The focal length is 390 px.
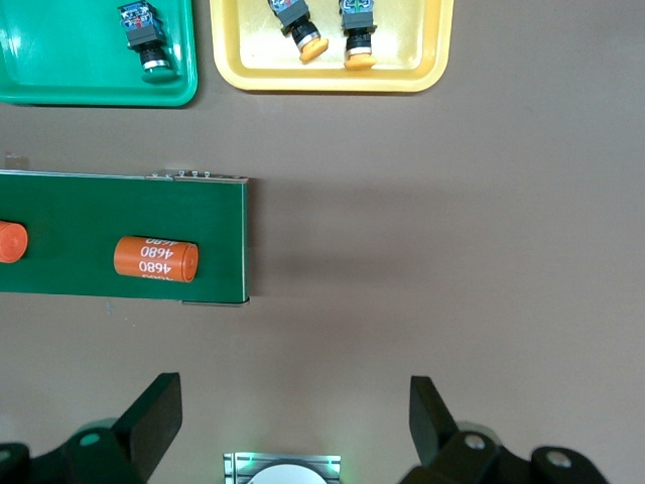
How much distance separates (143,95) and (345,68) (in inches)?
9.45

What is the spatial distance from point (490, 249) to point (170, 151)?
0.44 meters

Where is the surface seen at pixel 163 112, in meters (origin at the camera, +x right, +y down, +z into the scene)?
(-0.200, -0.162, 0.480)

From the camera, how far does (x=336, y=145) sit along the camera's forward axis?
49.1 cm

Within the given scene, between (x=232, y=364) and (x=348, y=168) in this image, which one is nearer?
(x=348, y=168)

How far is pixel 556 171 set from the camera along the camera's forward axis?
19.70 inches

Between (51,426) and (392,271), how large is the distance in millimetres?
606

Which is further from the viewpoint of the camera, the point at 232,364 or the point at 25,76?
the point at 232,364

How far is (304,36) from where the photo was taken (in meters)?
0.43

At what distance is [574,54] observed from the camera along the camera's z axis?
0.46 metres

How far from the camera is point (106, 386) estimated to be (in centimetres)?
60.7

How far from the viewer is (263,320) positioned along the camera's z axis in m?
0.57

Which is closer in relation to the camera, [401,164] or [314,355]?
[401,164]

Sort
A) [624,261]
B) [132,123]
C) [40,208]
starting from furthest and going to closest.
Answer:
[624,261] → [132,123] → [40,208]

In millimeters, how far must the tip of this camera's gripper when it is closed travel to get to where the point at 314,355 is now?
437

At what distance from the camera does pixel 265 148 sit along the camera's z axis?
0.49 m

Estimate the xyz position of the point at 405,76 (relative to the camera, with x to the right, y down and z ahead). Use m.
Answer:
(0.094, -0.196, 0.453)

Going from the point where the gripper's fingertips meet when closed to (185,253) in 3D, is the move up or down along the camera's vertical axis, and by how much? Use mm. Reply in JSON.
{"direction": "up", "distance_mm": 49}

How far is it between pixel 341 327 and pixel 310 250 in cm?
12.6

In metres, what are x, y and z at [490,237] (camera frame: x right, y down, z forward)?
(0.224, -0.009, 0.528)

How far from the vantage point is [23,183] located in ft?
1.43

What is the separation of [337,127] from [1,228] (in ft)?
1.29

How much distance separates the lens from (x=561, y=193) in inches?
20.03

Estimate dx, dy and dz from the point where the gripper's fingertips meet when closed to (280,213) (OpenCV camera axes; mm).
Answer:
(-48, -100, 355)

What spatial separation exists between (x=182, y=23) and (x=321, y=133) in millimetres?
199

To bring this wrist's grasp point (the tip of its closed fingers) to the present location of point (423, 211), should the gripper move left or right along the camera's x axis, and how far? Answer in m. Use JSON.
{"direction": "right", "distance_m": 0.142}

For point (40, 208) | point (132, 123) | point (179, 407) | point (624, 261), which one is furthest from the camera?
point (624, 261)
